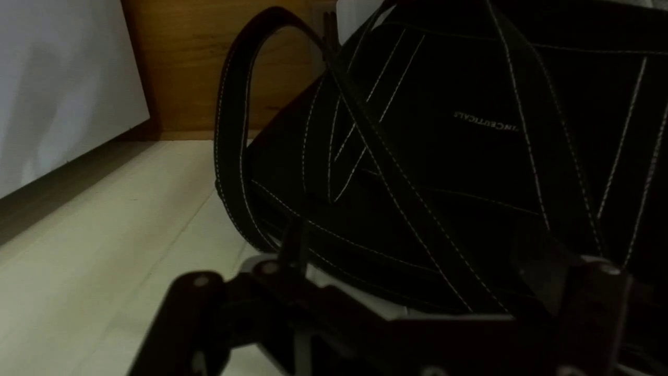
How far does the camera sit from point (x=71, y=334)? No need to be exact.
Around 32 centimetres
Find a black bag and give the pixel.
(x=459, y=157)
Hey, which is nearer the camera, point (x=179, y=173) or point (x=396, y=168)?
Point (x=396, y=168)
